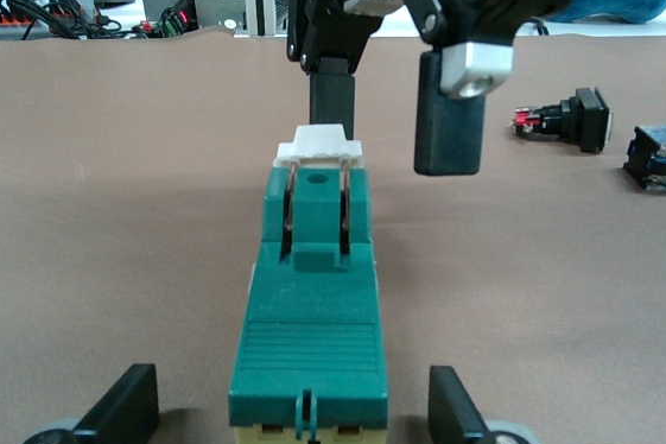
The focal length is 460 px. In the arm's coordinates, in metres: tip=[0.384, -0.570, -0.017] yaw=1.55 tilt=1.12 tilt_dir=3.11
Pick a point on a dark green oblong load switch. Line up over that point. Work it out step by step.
Dark green oblong load switch: pixel (310, 333)
Where the gripper would land: (294, 392)
Error right in the picture ≈ 0.007 m
Error up in the picture ≈ -0.008 m (measured parallel to the ground, though from here the point appears above the landing spot)
Picture right, in the arm's axes = (cos(yaw), sin(yaw)) = (cos(1.55), sin(1.55)) = (0.021, 1.000)
Picture up, in the arm's axes = (-sin(yaw), cos(yaw)) = (-1.000, 0.021)
Move = error right × picture right + error up × picture up = 0.007 × (0.021, 1.000) + (-0.008) × (-1.000, 0.021) = (0.008, 0.007) m
New position = tip + move = (0.384, -0.570) + (0.008, 0.007) = (0.392, -0.563) m
Length of the move = √(0.008² + 0.007²) = 0.011 m
Already lined up (within 0.02 m)? 0.011 < 0.02, so yes
